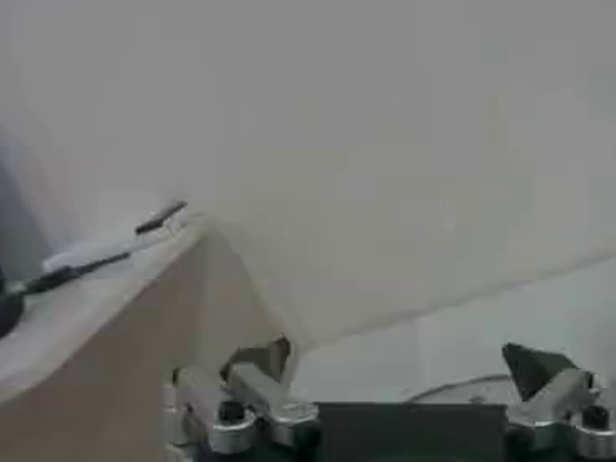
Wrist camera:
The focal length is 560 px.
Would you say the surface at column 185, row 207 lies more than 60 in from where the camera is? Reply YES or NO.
NO.

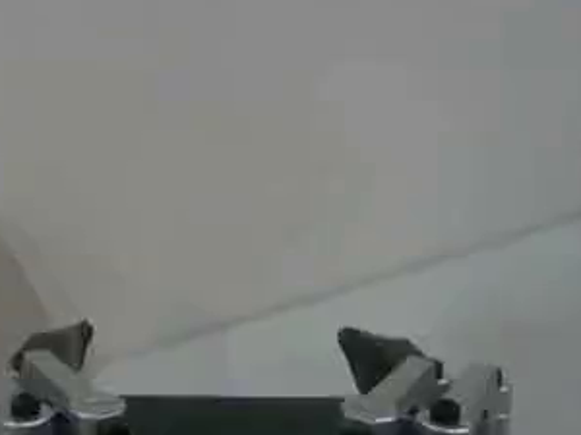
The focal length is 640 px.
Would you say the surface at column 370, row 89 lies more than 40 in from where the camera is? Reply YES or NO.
NO.

